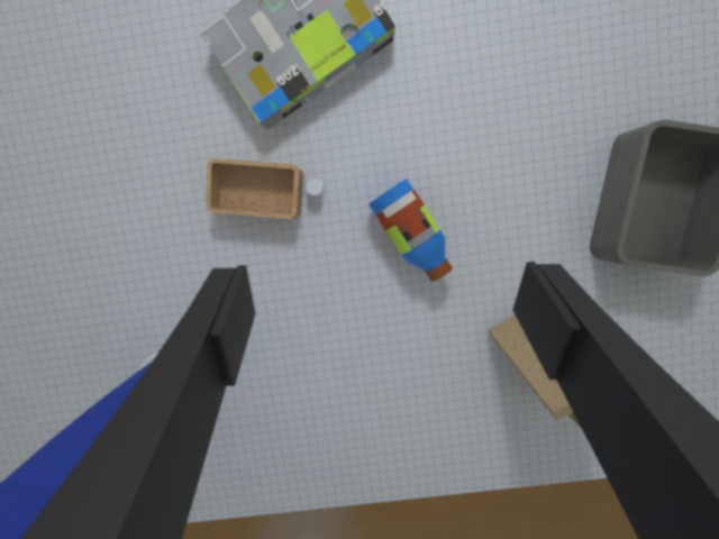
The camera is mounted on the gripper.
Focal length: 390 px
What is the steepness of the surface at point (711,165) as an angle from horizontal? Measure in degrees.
90
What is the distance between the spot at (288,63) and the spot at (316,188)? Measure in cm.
13.6
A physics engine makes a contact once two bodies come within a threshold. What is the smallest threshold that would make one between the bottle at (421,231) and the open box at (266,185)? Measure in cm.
8.1
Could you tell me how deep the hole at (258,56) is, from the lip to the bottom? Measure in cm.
2.0
